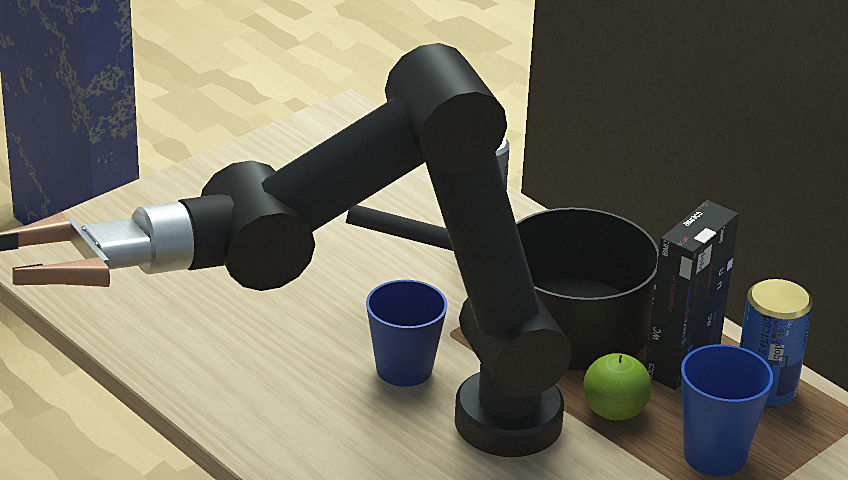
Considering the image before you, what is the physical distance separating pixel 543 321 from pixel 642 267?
281mm

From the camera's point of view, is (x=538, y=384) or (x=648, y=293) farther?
(x=648, y=293)

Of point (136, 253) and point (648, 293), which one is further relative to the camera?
point (648, 293)

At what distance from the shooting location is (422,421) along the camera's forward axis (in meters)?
2.147

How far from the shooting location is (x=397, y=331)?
84.18 inches

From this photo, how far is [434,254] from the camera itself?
2.391 m

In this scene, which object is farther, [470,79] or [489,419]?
[489,419]

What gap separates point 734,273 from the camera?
278.6 centimetres

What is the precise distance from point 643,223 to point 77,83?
37.04 inches

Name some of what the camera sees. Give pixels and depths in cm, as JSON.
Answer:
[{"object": "can", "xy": [778, 333], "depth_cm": 212.5}, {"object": "pot", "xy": [571, 269], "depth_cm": 234.8}]

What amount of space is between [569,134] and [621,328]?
2.517 feet

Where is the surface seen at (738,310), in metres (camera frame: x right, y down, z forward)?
(0.419, 0.094, 2.806)

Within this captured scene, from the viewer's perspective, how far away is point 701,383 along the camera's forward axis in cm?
210.6

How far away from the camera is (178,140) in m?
3.828

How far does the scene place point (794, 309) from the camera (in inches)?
83.48

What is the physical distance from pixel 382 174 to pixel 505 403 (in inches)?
12.78

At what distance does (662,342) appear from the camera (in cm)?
218.2

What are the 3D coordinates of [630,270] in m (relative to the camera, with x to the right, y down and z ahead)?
(0.227, 0.033, 2.312)
